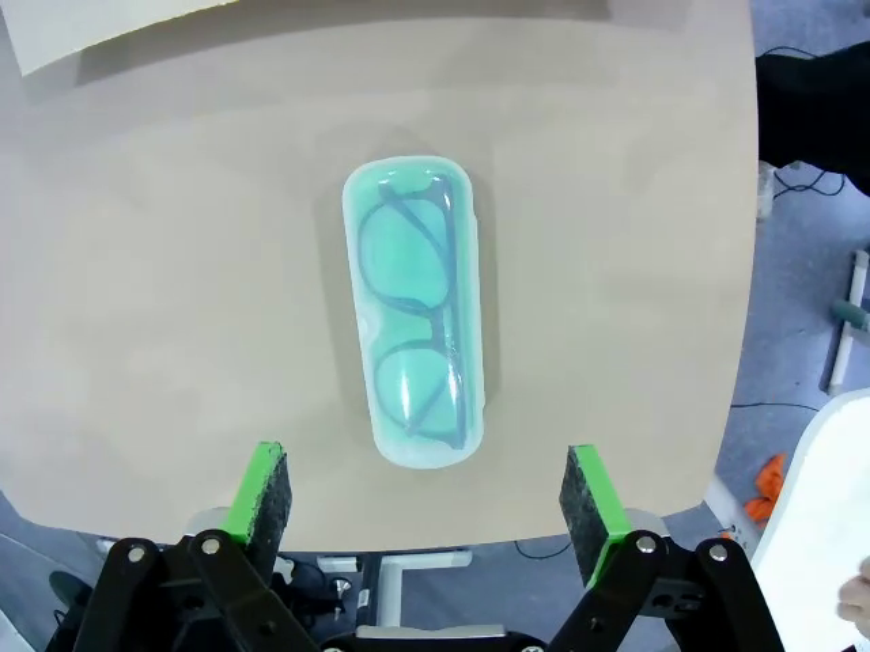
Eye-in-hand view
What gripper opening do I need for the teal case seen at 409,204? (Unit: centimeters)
6.1
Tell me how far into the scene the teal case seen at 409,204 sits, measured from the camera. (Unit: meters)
0.226
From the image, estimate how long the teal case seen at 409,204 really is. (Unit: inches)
6.5
